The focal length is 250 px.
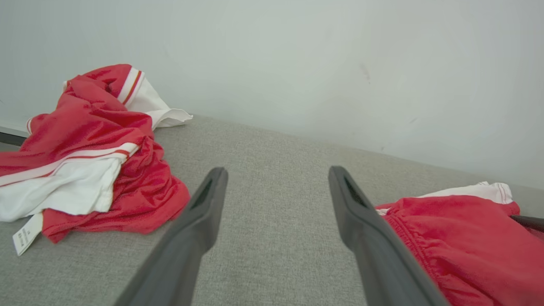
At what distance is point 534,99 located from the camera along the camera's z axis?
21.10 inches

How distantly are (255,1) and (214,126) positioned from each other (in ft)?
0.836

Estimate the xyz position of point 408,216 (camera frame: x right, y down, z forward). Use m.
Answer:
(0.127, 0.060, 0.239)

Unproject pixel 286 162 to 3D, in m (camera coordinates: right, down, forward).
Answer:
(0.019, 0.013, 0.341)

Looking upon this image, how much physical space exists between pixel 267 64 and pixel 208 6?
155 millimetres

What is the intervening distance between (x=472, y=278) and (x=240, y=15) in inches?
19.54

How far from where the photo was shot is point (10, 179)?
8.34 inches

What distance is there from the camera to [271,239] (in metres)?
0.242

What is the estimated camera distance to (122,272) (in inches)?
7.71

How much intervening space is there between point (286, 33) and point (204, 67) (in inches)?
7.39

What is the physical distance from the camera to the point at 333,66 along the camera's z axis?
1.689 feet

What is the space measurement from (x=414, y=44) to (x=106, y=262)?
579mm

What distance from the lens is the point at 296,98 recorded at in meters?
0.564

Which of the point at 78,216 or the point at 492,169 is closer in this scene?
the point at 78,216

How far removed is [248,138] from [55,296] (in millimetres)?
261

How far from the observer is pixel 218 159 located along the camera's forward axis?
0.316 m

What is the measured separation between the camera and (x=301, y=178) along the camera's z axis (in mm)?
319

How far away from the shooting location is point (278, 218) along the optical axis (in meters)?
0.262

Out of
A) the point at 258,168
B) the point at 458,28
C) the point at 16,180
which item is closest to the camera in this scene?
the point at 16,180

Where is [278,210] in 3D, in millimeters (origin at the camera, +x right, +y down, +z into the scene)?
(7, 61, 270)

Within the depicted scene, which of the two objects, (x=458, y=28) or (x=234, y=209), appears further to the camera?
(x=458, y=28)

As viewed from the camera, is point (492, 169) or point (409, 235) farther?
point (492, 169)

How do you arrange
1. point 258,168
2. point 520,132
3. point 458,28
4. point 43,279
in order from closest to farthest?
1. point 43,279
2. point 258,168
3. point 458,28
4. point 520,132
